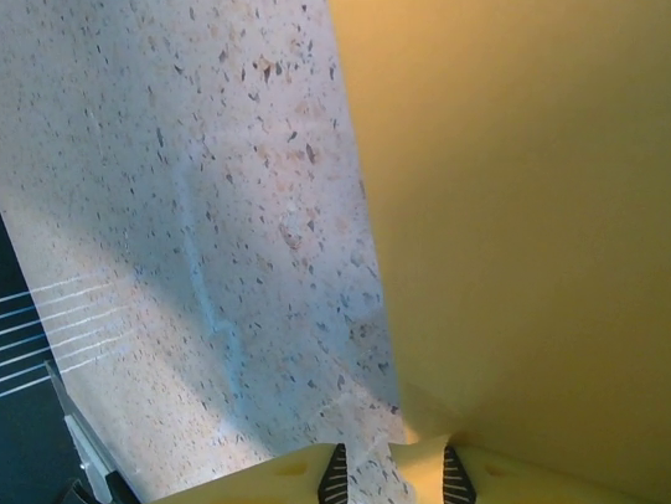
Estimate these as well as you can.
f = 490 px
In gripper coordinates, the offset from the fingertips to the yellow slab at <571, 145> is two centimetres to the right, six centimetres up and one centimetre back.
